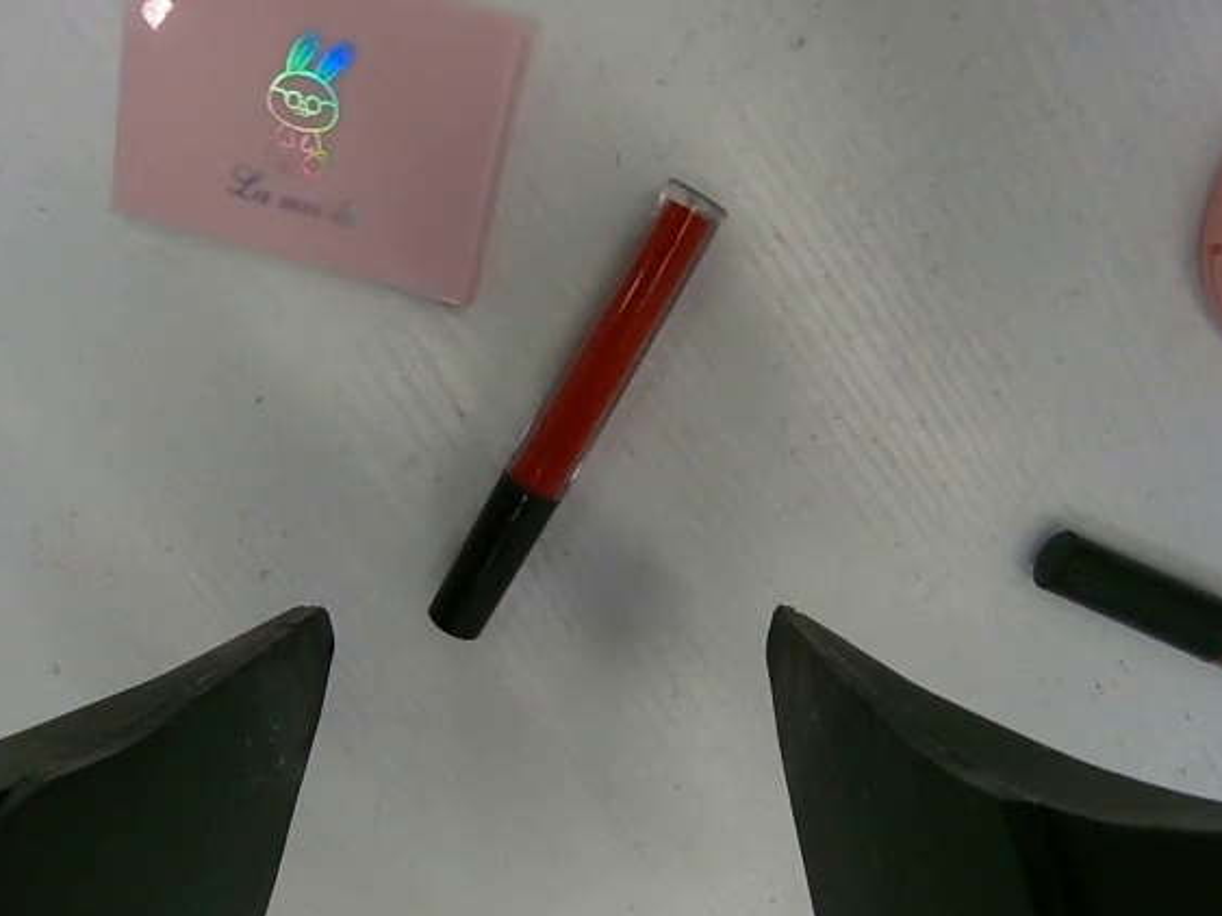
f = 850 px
[INFO] the red-and-black stick width, estimated (inches): 0.5
[INFO] longest side of the red-and-black stick (inches): 4.1
[INFO] the red-and-black stick seen at (582, 415)–the pink square compact seen at (322, 142) distance (inches): 2.8
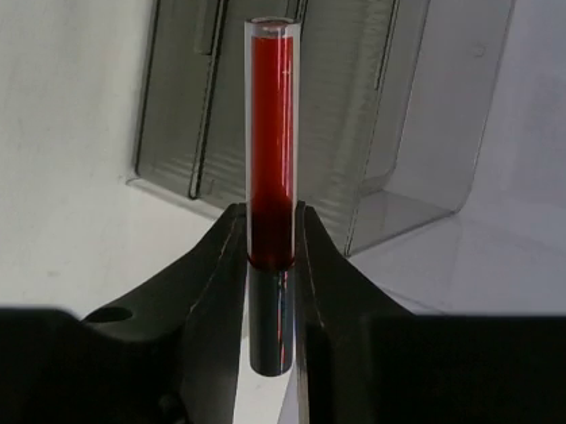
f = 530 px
[INFO] the red stick width, estimated (inches): 0.5
[INFO] longest side of the red stick (inches): 3.8
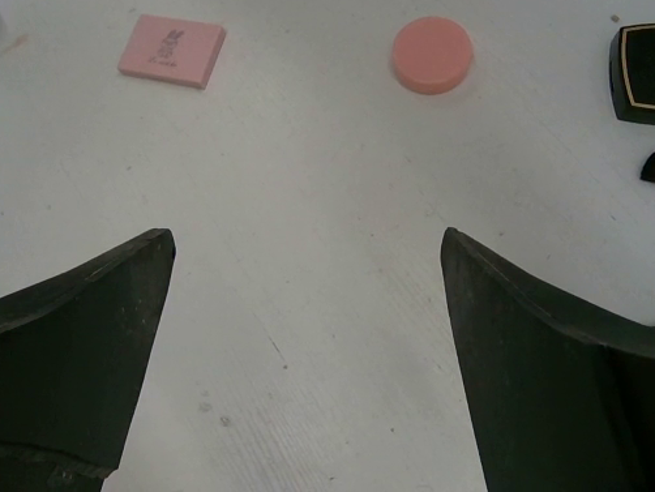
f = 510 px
[INFO] the pink disc width, estimated (inches): 2.2
